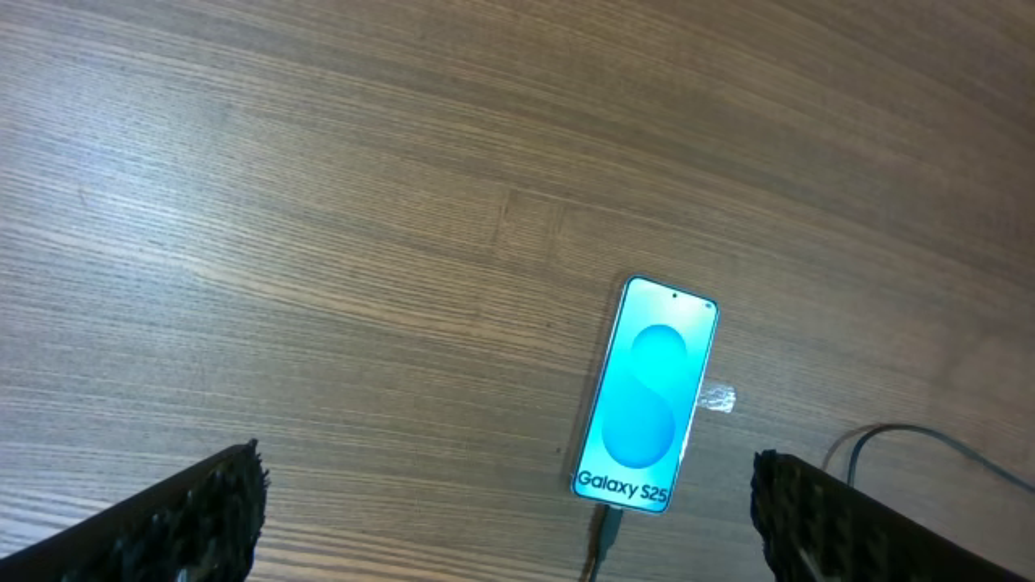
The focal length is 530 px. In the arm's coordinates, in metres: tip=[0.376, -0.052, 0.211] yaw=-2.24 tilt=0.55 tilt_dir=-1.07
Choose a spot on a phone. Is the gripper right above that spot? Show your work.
Phone: at (667, 320)
Where the gripper would land: (428, 362)
Error right in the image ~ 0.155 m
Error up in the image ~ 0.027 m
Image right, in the arm's axes = (cos(yaw), sin(yaw)) = (cos(-2.24), sin(-2.24)) = (-0.620, -0.784)
Image up, in the arm's axes = (-sin(yaw), cos(yaw)) = (0.784, -0.620)
Move = error right * image right + error up * image up = 0.155 * (-0.620, -0.784) + 0.027 * (0.784, -0.620) = (-0.075, -0.138) m
Goal = tip + move = (0.376, -0.052) + (-0.075, -0.138) = (0.301, -0.190) m
Distance to move = sqrt((-0.075)**2 + (-0.138)**2) = 0.157 m
Lined up (within 0.02 m)? 0.157 >= 0.02, so no
